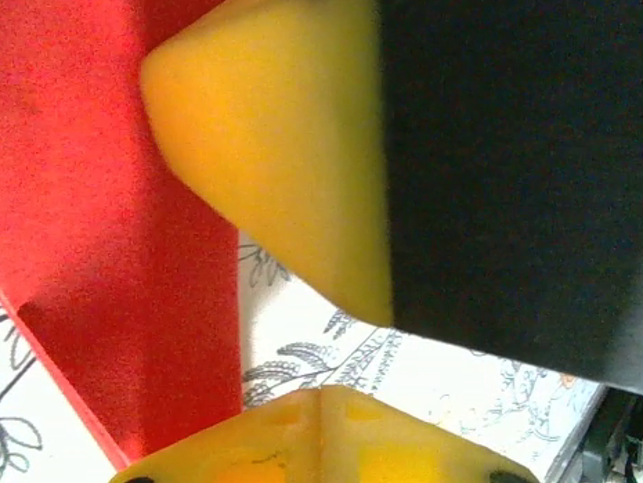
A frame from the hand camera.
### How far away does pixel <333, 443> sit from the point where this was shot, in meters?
approximately 0.072 m

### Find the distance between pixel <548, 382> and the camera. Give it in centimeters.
approximately 21.3 cm

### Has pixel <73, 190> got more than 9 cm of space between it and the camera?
no

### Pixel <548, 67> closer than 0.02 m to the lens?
no

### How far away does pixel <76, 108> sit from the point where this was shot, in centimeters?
approximately 6.4 cm

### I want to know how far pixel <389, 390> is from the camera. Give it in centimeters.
approximately 13.1 cm

